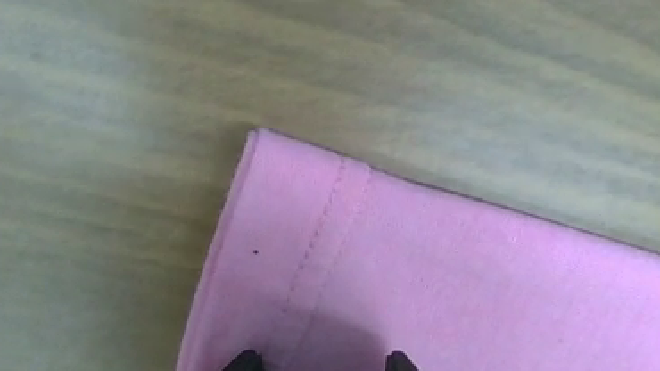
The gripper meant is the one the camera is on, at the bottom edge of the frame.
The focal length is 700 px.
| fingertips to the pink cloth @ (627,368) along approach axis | 0.6 cm |
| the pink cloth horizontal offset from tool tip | right: 7.1 cm |
